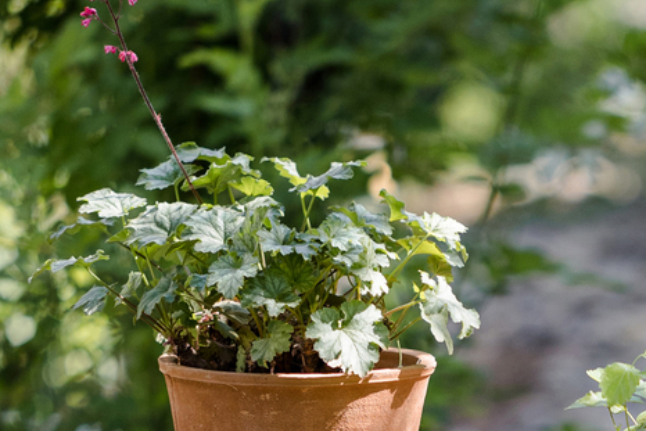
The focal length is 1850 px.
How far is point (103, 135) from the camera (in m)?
1.706
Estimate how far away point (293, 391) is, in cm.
119.6
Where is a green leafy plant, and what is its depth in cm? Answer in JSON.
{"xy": [252, 240], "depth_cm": 120.5}
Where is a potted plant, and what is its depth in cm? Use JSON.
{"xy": [272, 348], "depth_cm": 118.7}
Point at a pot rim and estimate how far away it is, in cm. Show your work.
Pixel: (305, 379)
Edges: (167, 376), (433, 370)
Size in pixels = √((433 − 167)² + (376 − 370)²) = 266 px
Real size ≈ 17.4 cm
Depth = focal length × real size ÷ size in pixels = 1850 × 17.4 ÷ 266 = 121.0 cm
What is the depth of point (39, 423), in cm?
175.7
